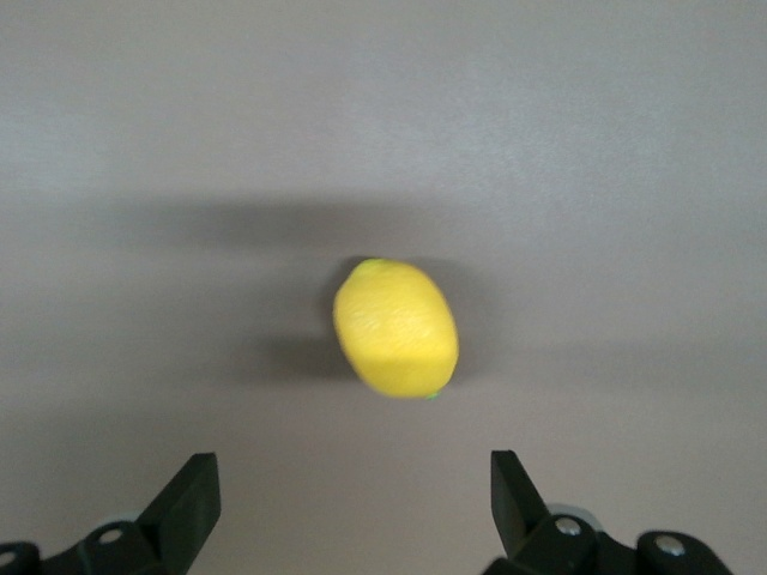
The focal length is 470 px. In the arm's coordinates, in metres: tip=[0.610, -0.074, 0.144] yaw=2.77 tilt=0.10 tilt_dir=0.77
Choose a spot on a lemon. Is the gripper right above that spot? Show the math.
Lemon: pixel (397, 327)
Spot straight below the gripper: (371, 367)
Gap right in the image: about 0.015 m
Gap up in the image: about 0.023 m
Image right, in the arm's axes = (cos(yaw), sin(yaw)) = (cos(2.77), sin(2.77)) = (-0.932, 0.363)
Image up, in the arm's axes = (-sin(yaw), cos(yaw)) = (-0.363, -0.932)
Move = gap right * image right + gap up * image up = 0.015 * (-0.932, 0.363) + 0.023 * (-0.363, -0.932) = (-0.022, -0.016) m
New position = tip + move = (0.610, -0.074) + (-0.022, -0.016) = (0.588, -0.090) m
Length of the move = sqrt((-0.022)^2 + (-0.016)^2) = 0.027 m
Lined up (within 0.02 m)? 0.027 >= 0.02, so no
